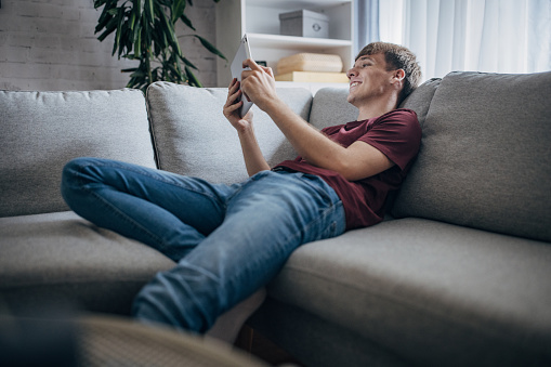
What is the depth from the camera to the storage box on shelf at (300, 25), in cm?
288.1
